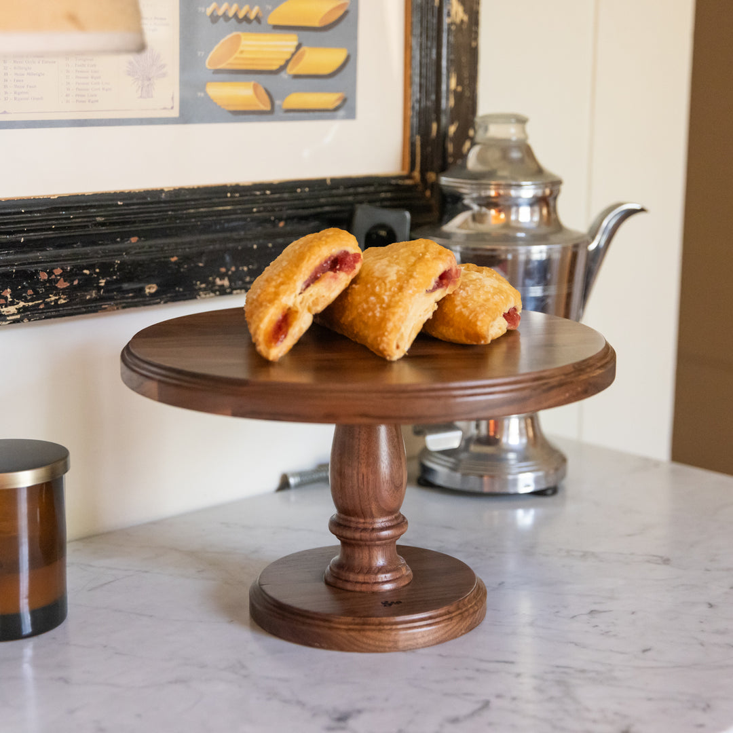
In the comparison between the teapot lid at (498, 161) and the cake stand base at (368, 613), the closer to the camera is the cake stand base.
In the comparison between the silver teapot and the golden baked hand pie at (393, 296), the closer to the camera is the golden baked hand pie.
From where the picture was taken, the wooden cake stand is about 0.961m away.
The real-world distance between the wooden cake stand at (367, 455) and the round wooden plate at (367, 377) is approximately 0.100m.
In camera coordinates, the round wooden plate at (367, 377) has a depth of 0.875m.
